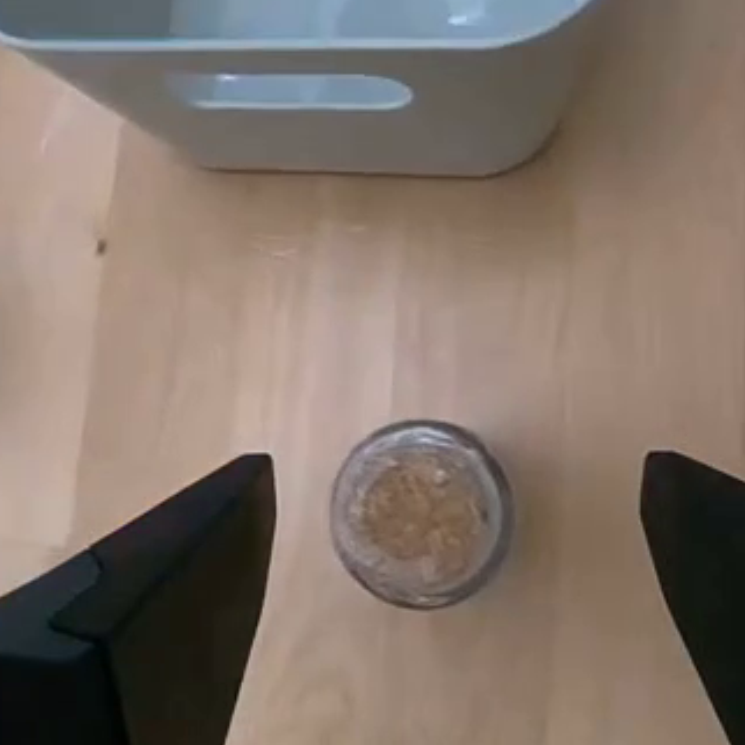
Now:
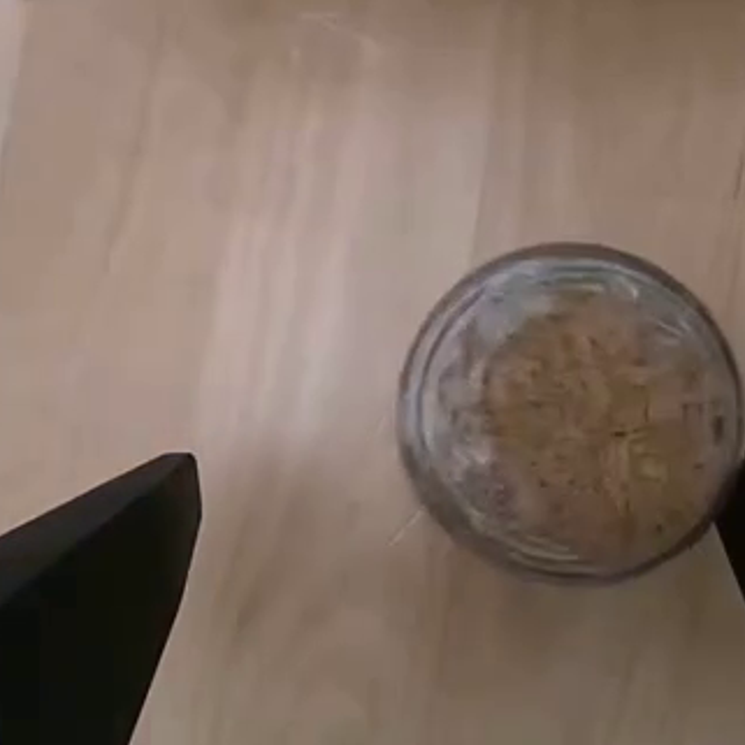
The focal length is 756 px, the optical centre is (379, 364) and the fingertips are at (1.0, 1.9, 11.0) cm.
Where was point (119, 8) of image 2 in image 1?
[159, 257]
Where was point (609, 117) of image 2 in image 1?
[473, 303]
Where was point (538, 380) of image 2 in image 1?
[391, 502]
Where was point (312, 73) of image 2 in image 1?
[282, 289]
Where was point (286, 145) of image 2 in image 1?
[268, 337]
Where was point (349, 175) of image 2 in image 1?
[310, 354]
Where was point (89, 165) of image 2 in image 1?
[146, 361]
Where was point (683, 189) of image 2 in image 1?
[524, 346]
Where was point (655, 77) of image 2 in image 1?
[502, 276]
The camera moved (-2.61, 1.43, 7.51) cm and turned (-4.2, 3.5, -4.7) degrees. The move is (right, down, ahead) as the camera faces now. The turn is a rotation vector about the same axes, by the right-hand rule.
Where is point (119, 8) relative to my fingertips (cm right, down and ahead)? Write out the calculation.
Same point in image 1: (159, 257)
Lens distortion: small
With the camera's turn undone = (159, 257) rotated by (4.2, -3.5, 4.7) degrees = (117, 177)
Parallax in y = 177 - 8 = 169 px
Pixels from centre = 177 - 364 = -187 px
Depth = (focal length * move down - pixels from centre * move ahead) / parallax = (756 * 1.43 - (-187) * 7.51) / 169 = (1081.08 - (-1404.37)) / 169 = 2485.45 / 169 = 14.7 cm
Right of the camera = (x - centre x) * depth / focal length = (119 - 379) * 14.7 / 756 = -5.1 cm
Down from the camera = (y - centre y) * depth / focal length = (8 - 364) * 14.7 / 756 = -6.9 cm
Offset = (right, down, depth) - fingertips = (-5.1, -6.9, 14.7) - (1.0, 1.9, 11.0) = (-6.1, -8.8, 3.7) cm
Would the fingertips close on that exact spot? no
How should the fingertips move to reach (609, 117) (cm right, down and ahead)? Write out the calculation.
Same point in image 1: (473, 303)
Lens distortion: small
With the camera's turn undone = (473, 303) rotated by (4.2, -3.5, 4.7) degrees = (434, 253)
Parallax in x = 434 - 609 = -175 px
Pixels from centre = 434 - 379 = 55 px
Depth = (focal length * move right - pixels from centre * move ahead) / parallax = (756 * (-2.61) - 55 * 7.51) / (-175) = (-1973.16 - 413.05) / (-175) = -2386.21 / (-175) = 13.6 cm
Right of the camera = (x - centre x) * depth / focal length = (609 - 379) * 13.6 / 756 = 4.1 cm
Down from the camera = (y - centre y) * depth / focal length = (117 - 364) * 13.6 / 756 = -4.4 cm
Offset = (right, down, depth) - fingertips = (4.1, -4.4, 13.6) - (1.0, 1.9, 11.0) = (3.1, -6.3, 2.6) cm
Would the fingertips close on that exact spot? no
